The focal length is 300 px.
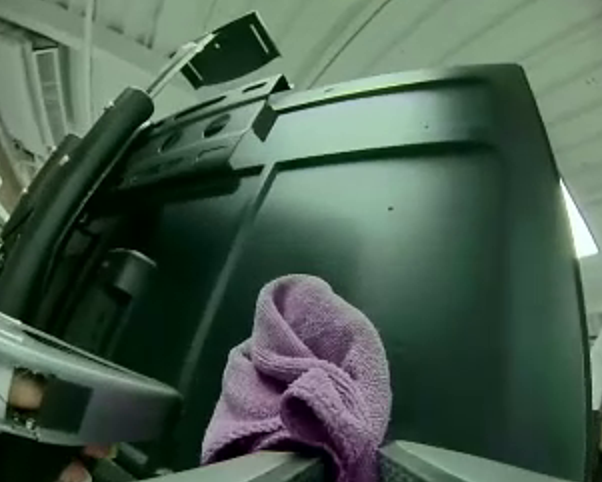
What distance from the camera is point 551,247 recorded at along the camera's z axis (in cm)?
16.6

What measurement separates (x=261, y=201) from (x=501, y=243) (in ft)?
0.764

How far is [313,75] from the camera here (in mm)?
1737

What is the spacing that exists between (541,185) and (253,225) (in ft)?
0.859

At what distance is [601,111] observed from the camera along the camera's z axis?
1166 millimetres

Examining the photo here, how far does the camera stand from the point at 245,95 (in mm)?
281

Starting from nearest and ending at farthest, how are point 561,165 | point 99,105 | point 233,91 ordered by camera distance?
point 233,91
point 561,165
point 99,105

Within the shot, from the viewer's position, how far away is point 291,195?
0.308 metres

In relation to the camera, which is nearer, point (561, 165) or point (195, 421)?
point (195, 421)

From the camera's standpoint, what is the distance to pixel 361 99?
0.378 metres

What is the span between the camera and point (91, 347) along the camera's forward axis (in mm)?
308

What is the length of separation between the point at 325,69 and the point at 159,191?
5.642 feet

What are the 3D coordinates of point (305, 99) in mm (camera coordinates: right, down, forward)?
(2, -211, 442)

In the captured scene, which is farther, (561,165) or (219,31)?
(561,165)

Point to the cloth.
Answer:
(311,413)

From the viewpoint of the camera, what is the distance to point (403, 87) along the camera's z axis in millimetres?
361

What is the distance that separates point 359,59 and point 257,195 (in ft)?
5.249

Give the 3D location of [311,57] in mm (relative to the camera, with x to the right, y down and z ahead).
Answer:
(29, -1057, 1652)
